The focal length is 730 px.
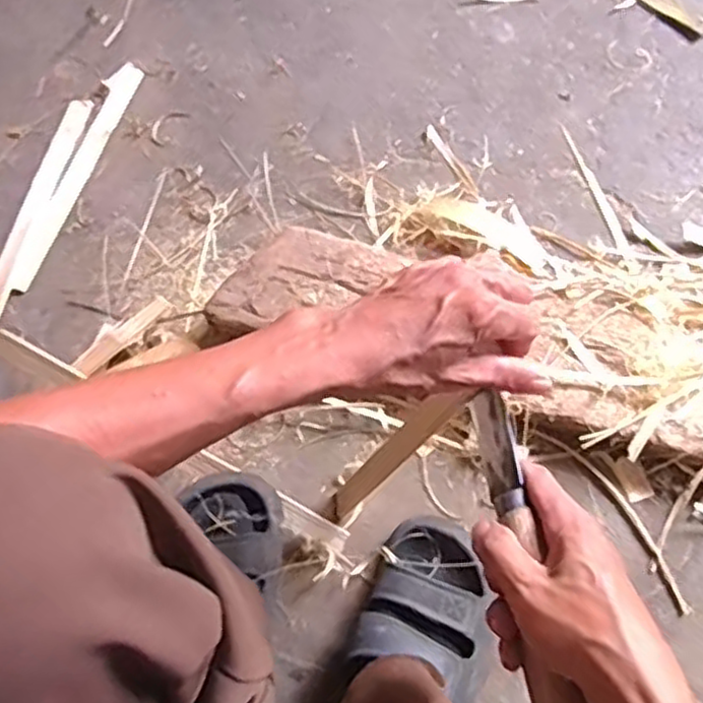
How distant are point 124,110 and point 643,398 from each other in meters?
0.674

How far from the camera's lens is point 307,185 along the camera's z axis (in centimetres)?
81.7

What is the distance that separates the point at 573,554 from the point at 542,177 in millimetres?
524

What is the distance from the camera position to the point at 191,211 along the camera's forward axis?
81.9 centimetres

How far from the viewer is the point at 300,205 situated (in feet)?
2.659

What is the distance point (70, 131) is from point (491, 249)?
51.6 centimetres

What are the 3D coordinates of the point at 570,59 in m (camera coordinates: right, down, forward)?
(0.259, -0.344, 0.842)

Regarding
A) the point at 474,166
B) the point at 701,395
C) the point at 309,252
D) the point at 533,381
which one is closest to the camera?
the point at 533,381

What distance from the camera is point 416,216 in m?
0.775

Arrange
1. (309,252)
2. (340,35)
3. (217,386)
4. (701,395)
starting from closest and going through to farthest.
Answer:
(217,386), (701,395), (309,252), (340,35)

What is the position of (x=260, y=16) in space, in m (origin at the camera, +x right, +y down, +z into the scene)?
(-0.109, -0.411, 0.915)

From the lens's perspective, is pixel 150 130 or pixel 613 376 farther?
pixel 150 130

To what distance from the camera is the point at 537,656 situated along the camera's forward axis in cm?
35.5

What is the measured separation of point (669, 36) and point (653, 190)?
21.7 cm

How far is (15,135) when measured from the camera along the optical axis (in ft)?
2.922

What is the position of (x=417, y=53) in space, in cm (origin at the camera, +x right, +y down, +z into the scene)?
(8.0, -35.5, 86.9)

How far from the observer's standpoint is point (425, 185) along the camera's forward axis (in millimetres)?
793

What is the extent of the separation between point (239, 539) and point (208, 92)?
54.2 centimetres

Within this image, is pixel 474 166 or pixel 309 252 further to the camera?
pixel 474 166

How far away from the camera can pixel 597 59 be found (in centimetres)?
83.6

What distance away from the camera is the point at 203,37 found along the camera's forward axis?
3.003ft

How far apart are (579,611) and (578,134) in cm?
60.8
